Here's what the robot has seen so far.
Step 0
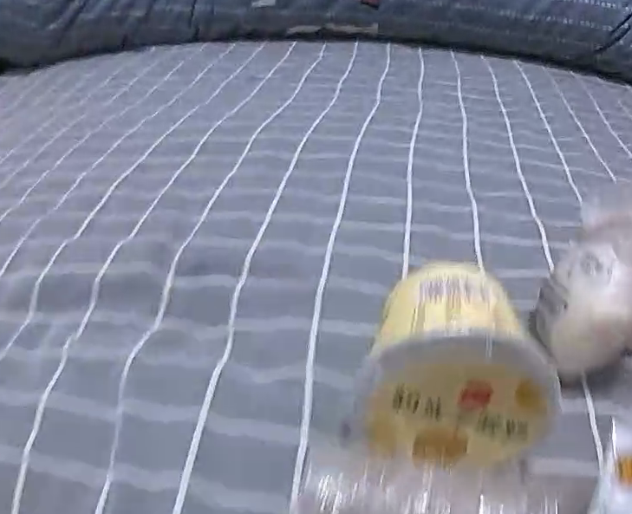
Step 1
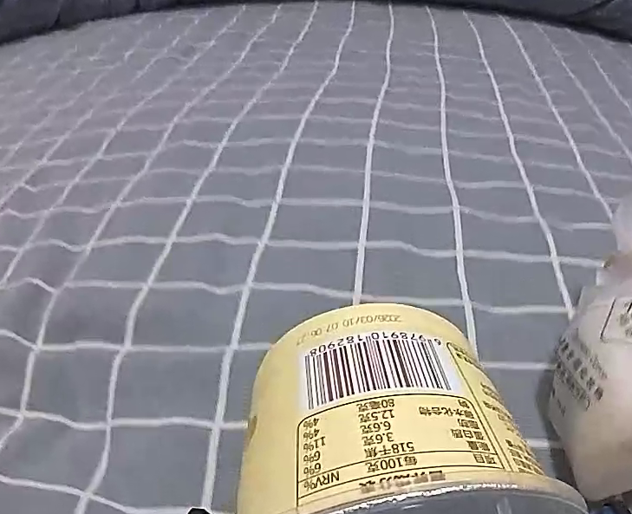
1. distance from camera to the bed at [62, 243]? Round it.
roughly 28 cm
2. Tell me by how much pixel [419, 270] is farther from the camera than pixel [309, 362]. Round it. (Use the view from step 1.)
roughly 13 cm
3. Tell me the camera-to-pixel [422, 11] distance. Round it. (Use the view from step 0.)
roughly 76 cm
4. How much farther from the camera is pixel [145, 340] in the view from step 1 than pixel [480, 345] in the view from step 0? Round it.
4 cm
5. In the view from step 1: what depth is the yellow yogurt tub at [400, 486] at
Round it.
roughly 8 cm
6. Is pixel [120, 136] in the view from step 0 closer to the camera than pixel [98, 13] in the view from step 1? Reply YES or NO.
YES
